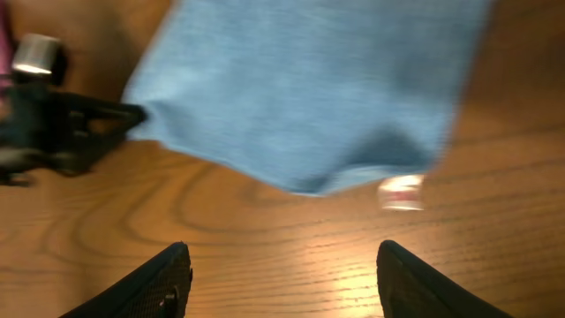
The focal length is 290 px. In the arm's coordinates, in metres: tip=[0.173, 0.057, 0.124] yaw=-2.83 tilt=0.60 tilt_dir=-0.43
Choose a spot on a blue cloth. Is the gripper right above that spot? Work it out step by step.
Blue cloth: at (298, 89)
Where the gripper would land: (362, 197)
Gap right in the image: about -0.053 m
Gap up in the image: about 0.087 m
Image right, in the arm's axes = (cos(yaw), sin(yaw)) = (cos(-2.83), sin(-2.83)) = (-0.952, -0.307)
Image up, in the arm's axes = (-sin(yaw), cos(yaw)) = (0.307, -0.952)
Move = gap right * image right + gap up * image up = -0.053 * (-0.952, -0.307) + 0.087 * (0.307, -0.952) = (0.077, -0.067) m
Target = tip + move = (0.173, 0.057) + (0.077, -0.067) = (0.250, -0.010) m
Length of the move = sqrt(0.077^2 + (-0.067)^2) = 0.102 m
Lined up (within 0.02 m)? 0.102 >= 0.02, so no
